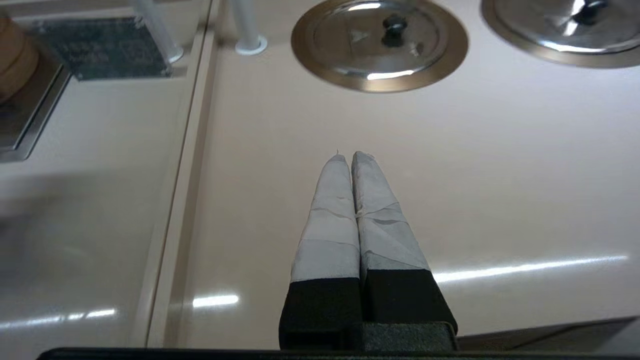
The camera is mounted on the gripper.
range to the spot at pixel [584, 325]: 31 cm
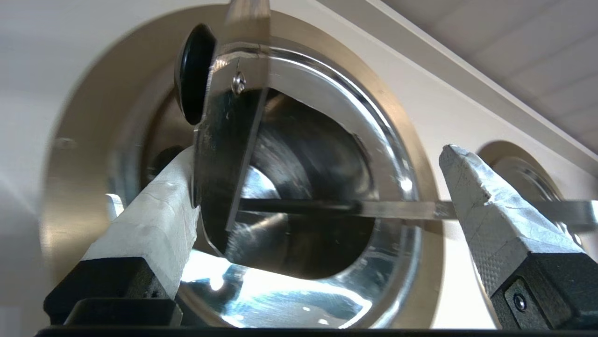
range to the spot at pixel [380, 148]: 29 cm
